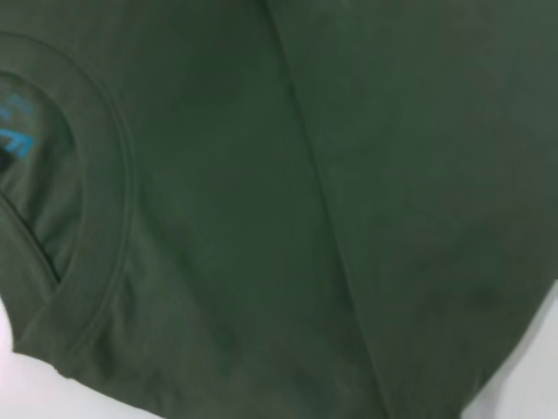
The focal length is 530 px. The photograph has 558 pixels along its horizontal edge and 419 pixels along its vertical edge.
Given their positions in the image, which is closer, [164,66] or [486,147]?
[486,147]

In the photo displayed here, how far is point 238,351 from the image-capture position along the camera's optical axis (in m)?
0.221

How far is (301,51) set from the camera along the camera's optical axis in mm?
238

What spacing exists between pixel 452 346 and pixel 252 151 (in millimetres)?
116

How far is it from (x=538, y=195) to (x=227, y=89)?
0.456 ft

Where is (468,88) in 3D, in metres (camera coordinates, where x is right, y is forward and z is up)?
(0.077, 0.222, 0.051)

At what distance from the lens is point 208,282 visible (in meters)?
0.228

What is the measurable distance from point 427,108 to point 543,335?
10.1 centimetres

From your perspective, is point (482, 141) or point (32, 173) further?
point (32, 173)

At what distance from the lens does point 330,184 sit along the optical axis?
0.225 metres

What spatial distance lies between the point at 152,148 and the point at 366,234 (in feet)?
0.346

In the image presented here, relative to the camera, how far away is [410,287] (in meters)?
0.214

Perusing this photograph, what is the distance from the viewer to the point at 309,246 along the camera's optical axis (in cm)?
22.4

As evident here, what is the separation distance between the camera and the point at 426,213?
0.217 metres

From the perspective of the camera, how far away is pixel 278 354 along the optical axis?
0.717 ft

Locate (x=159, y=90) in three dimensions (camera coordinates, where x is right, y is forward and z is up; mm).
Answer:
(-59, 248, 57)

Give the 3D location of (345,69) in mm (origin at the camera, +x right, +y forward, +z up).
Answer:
(27, 232, 62)

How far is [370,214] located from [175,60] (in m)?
0.116

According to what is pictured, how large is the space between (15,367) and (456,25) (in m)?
0.247

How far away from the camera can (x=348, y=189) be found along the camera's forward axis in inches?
8.79
